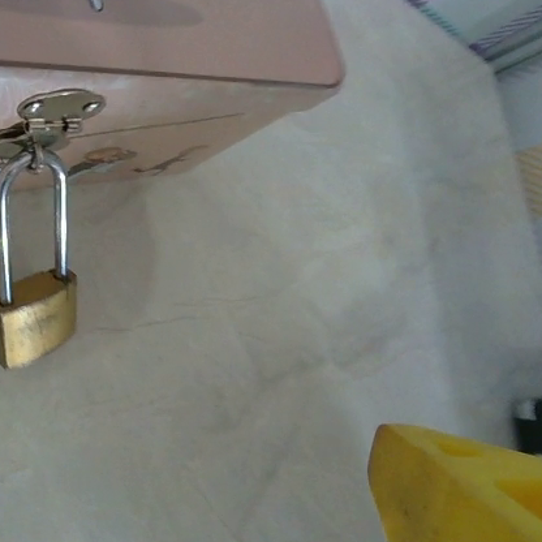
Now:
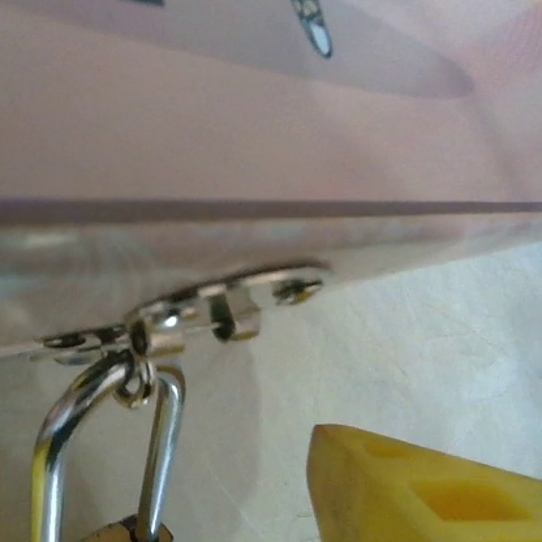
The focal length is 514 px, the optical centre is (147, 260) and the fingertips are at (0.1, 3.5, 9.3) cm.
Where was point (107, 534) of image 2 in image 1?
[40, 275]
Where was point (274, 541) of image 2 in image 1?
[158, 316]
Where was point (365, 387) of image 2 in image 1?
[231, 233]
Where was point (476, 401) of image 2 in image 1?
[326, 252]
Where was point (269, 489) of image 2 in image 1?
[160, 288]
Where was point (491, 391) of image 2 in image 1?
[341, 246]
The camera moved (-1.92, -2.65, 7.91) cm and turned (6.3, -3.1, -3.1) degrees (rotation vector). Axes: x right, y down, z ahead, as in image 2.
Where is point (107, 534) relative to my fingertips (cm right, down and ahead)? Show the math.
In image 1: (40, 275)
Lens distortion: small
With the camera's turn undone = (40, 275) rotated by (-6.3, 3.1, 3.1) degrees = (66, 326)
Parallax in y = 326 - 534 = -208 px
Pixels from centre = 326 - 260 = 66 px
Depth = (focal length * move down - pixels from centre * move ahead) / parallax = (514 * (-2.65) - 66 * 7.91) / (-208) = (-1362.1 - 522.06) / (-208) = -1884.16 / (-208) = 9.1 cm
Right of the camera = (x - centre x) * depth / focal length = (107 - 147) * 9.1 / 514 = -0.7 cm
Down from the camera = (y - centre y) * depth / focal length = (534 - 260) * 9.1 / 514 = 4.9 cm
From the fingertips = (right, down, depth) - fingertips = (-0.7, 4.9, 9.1) - (0.1, 3.5, 9.3) = (-0.8, 1.4, -0.2) cm
Is that point where the fingertips would close? maybe
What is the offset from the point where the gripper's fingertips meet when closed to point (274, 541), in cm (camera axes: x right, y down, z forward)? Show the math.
In image 1: (158, 316)
Lens distortion: small
With the camera's turn undone = (158, 316) rotated by (-6.3, 3.1, 3.1) degrees = (182, 376)
Parallax in y = 376 - 541 = -165 px
Pixels from centre = 376 - 260 = 116 px
Depth = (focal length * move down - pixels from centre * move ahead) / parallax = (514 * (-2.65) - 116 * 7.91) / (-165) = (-1362.1 - 917.56) / (-165) = -2279.66 / (-165) = 13.8 cm
Right of the camera = (x - centre x) * depth / focal length = (274 - 147) * 13.8 / 514 = 3.4 cm
Down from the camera = (y - centre y) * depth / focal length = (541 - 260) * 13.8 / 514 = 7.5 cm
From the fingertips = (right, down, depth) - fingertips = (3.4, 7.5, 13.8) - (0.1, 3.5, 9.3) = (3.3, 4.0, 4.5) cm
Is that point where the fingertips would close? no
